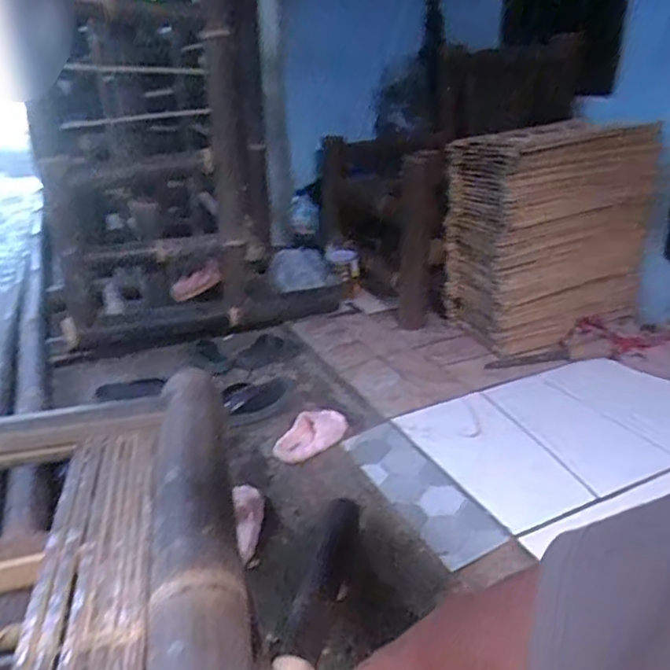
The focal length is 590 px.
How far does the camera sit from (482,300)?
147.4 cm

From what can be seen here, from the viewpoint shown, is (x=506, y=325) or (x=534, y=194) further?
(x=506, y=325)

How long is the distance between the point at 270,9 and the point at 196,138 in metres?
0.394

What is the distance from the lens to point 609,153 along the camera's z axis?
1304 millimetres

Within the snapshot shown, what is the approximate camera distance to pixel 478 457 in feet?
3.699

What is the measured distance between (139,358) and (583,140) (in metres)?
1.199

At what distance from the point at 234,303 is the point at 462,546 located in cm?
94.0

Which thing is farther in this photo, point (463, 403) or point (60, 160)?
point (60, 160)

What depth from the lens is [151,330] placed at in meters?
1.574

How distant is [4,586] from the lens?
1.835ft

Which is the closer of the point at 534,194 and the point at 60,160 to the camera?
the point at 534,194

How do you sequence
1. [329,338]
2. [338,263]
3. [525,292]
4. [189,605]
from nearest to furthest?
[189,605]
[525,292]
[329,338]
[338,263]

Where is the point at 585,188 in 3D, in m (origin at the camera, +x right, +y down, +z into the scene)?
(0.565, -0.331, 1.339)

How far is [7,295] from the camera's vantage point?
75.97 inches

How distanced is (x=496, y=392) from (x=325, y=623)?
0.655 metres

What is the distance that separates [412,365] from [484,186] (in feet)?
1.447

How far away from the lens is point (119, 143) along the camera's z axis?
1471 mm

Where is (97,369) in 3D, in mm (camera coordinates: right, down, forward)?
(-642, 92, 1602)

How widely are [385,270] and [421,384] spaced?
45.6 cm

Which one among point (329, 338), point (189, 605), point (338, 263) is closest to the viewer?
point (189, 605)

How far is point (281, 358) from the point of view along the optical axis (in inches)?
60.00

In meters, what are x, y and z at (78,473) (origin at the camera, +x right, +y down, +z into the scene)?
(-0.302, 0.162, 0.697)

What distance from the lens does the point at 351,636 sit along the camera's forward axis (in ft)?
2.790
